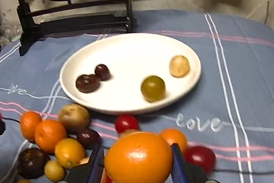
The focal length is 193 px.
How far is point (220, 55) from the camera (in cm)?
37.7
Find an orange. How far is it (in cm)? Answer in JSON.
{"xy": [139, 165], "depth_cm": 9.4}
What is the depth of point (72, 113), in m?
0.258
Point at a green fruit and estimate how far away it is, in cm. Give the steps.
Pixel: (152, 88)
Edge pixels: (141, 92), (165, 84)
Apparent size = √((165 - 141)² + (92 - 84)²) = 25 px
Real size ≈ 3.7 cm
Distance = focal length × real size / apparent size = 193 × 3.7 / 25 = 28.6 cm
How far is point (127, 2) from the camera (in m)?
0.452
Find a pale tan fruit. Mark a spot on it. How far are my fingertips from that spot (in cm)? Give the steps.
Where the fingertips would meet: pixel (139, 153), depth ≈ 12.9 cm
Pale tan fruit: pixel (179, 66), depth ≈ 32.5 cm
Forward = object depth - fingertip depth = 32.5 - 12.9 = 19.6 cm
Right of the fingertips ≈ 7.1 cm
Down from the fingertips ≈ -9.5 cm
Straight-line distance = √(forward² + right² + down²) = √(19.6² + 7.1² + (-9.5)²) = 22.9 cm
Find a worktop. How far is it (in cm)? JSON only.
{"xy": [266, 89], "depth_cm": 28.9}
